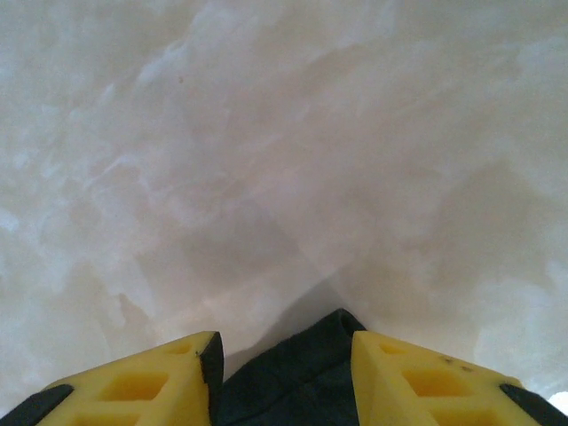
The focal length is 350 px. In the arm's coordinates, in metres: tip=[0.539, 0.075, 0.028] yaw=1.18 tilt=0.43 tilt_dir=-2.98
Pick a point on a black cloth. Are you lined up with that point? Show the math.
Black cloth: pixel (296, 383)
Going straight down, the gripper lands at: (295, 330)
Gap right in the image ≈ 0.001 m
Gap up in the image ≈ -0.015 m
Image right, in the arm's axes = (cos(yaw), sin(yaw)) = (cos(1.18), sin(1.18)) = (0.381, 0.925)
Image up, in the arm's axes = (-sin(yaw), cos(yaw)) = (-0.925, 0.381)
Move = gap right * image right + gap up * image up = 0.001 * (0.381, 0.925) + (-0.015) * (-0.925, 0.381) = (0.014, -0.005) m
Goal = tip + move = (0.539, 0.075) + (0.014, -0.005) = (0.553, 0.070) m
Length of the move = sqrt(0.014^2 + (-0.005)^2) = 0.015 m
Lined up (within 0.02 m)? 0.015 < 0.02, so yes
